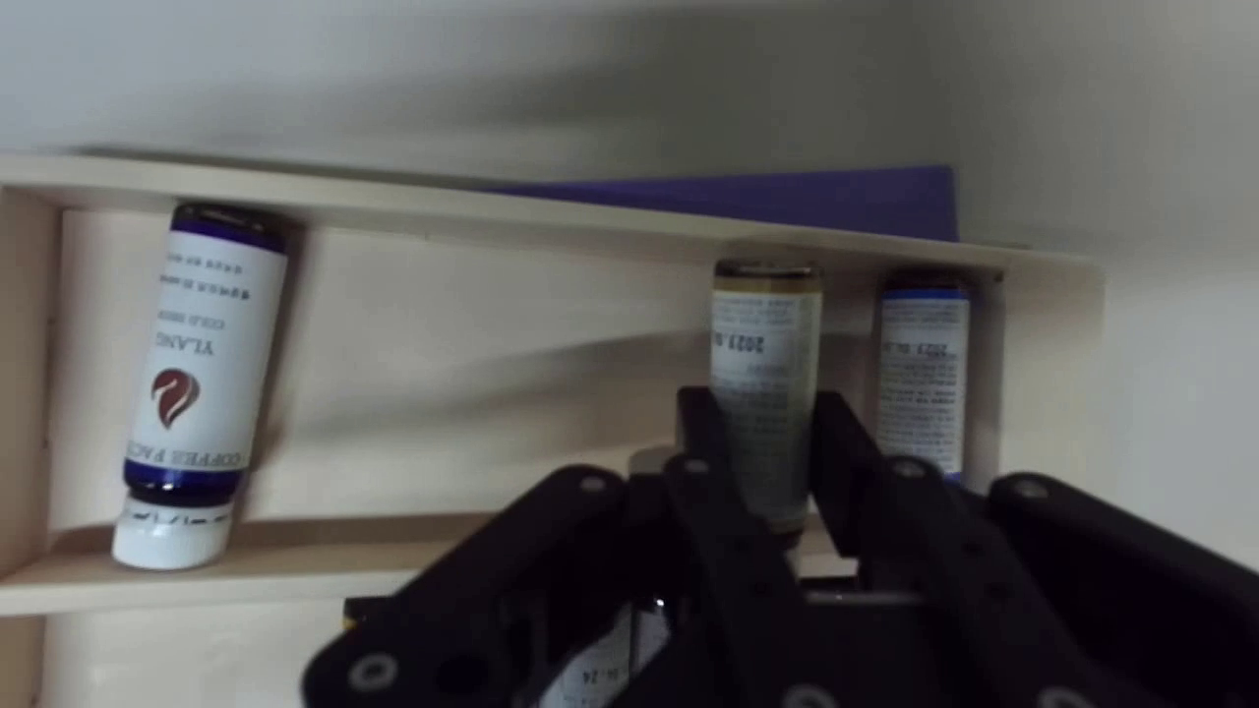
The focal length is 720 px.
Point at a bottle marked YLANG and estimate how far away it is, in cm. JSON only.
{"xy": [201, 345], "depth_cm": 15.6}
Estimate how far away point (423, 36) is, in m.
0.190
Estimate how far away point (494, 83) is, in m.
0.196
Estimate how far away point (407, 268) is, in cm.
18.7
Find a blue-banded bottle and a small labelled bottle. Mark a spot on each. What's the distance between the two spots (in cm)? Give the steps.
Blue-banded bottle: pixel (922, 383), depth ≈ 19.6 cm
Small labelled bottle: pixel (767, 339), depth ≈ 15.2 cm
Difference across the image ≈ 5.1 cm
Depth difference = 19.6 - 15.2 = 4.4 cm
Straight-line distance = sqrt(difference across the image^2 + depth difference^2) = sqrt(5.1^2 + 4.4^2) = 6.7 cm
